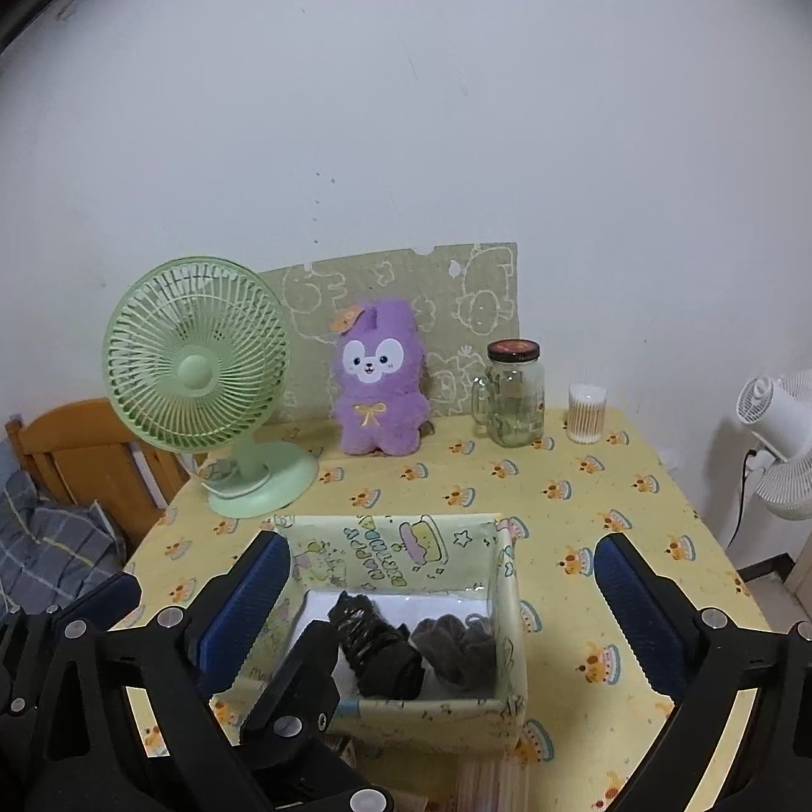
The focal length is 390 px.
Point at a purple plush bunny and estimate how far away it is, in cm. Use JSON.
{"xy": [382, 381], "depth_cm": 52.1}
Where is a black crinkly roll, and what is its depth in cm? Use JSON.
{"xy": [379, 656], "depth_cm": 22.8}
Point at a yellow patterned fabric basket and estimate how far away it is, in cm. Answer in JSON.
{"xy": [510, 600], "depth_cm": 20.9}
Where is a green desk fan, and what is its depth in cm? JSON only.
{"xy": [200, 381], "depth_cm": 32.5}
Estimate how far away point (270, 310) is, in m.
0.359
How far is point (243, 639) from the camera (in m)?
0.075
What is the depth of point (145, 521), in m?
0.754
